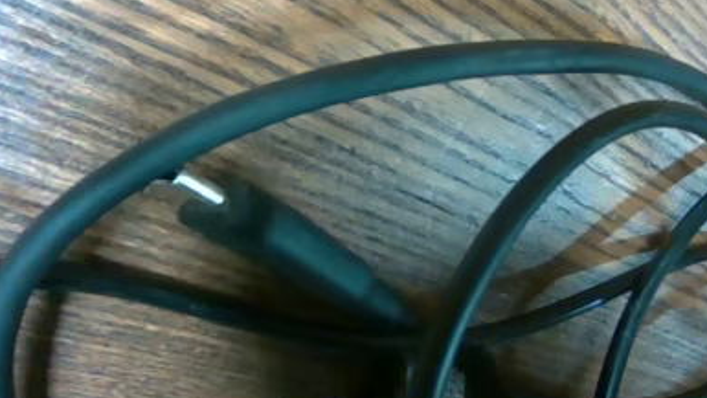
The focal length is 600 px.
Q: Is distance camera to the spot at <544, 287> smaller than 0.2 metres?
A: Yes.
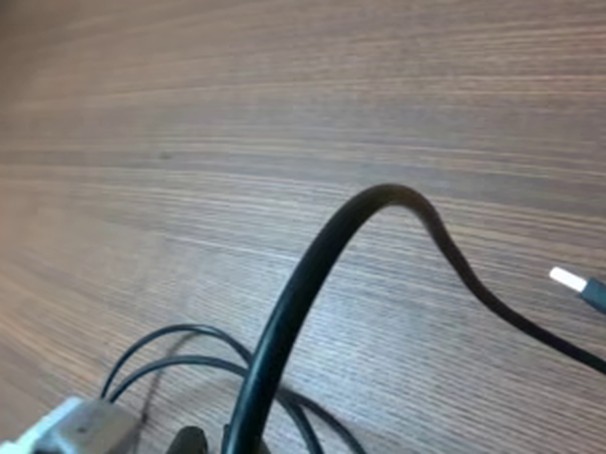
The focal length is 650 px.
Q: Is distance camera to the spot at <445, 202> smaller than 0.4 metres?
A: Yes.
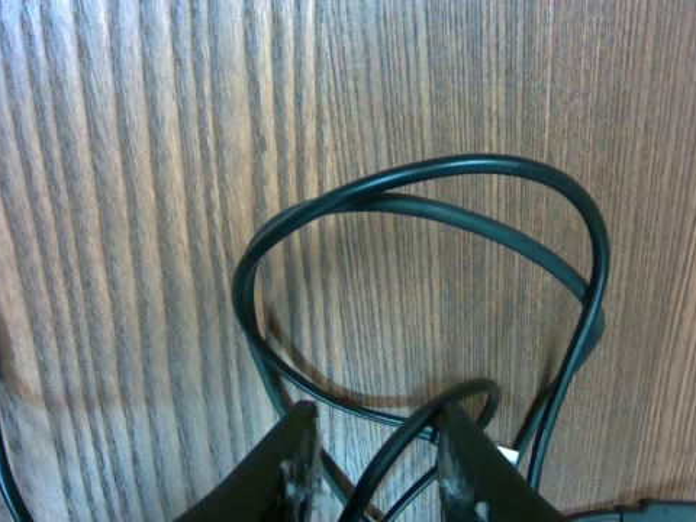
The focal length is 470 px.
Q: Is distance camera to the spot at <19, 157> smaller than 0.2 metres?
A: Yes.
